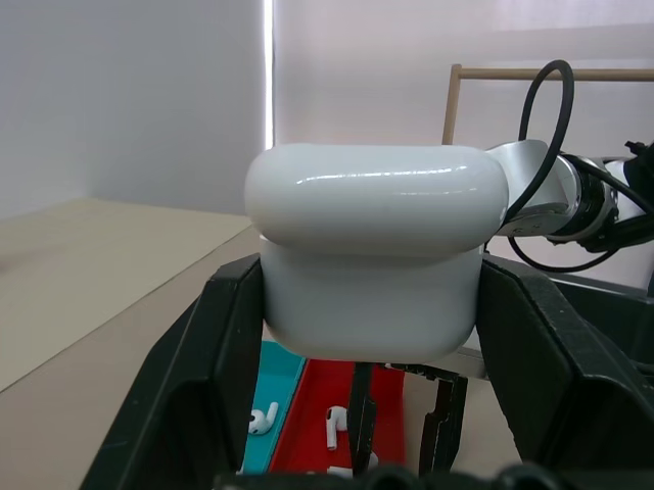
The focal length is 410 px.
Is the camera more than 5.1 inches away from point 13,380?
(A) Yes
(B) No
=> A
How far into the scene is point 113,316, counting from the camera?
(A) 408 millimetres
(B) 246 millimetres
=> A
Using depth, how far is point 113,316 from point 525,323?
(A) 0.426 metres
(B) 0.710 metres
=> A
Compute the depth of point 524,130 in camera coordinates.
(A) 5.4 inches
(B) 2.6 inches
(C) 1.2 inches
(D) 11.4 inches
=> D
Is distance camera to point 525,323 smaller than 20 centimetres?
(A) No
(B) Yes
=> B
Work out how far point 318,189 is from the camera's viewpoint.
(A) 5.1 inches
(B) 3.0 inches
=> B
